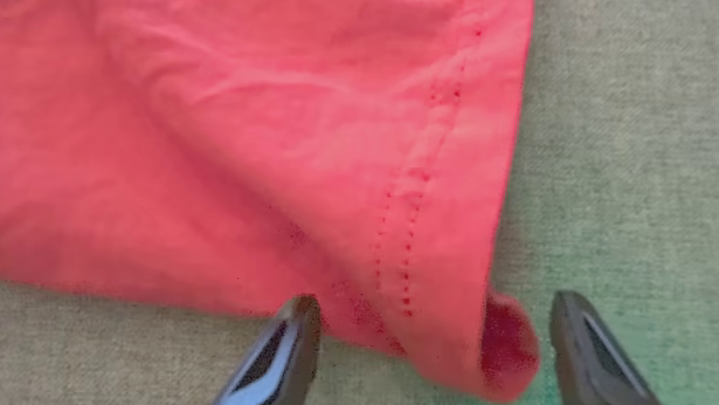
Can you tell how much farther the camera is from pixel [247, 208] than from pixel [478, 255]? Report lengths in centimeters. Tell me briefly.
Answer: Close to 2.7cm.
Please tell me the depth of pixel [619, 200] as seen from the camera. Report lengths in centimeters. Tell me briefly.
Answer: About 11.9cm.
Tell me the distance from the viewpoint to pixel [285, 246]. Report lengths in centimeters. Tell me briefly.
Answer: Roughly 11.9cm from the viewpoint.
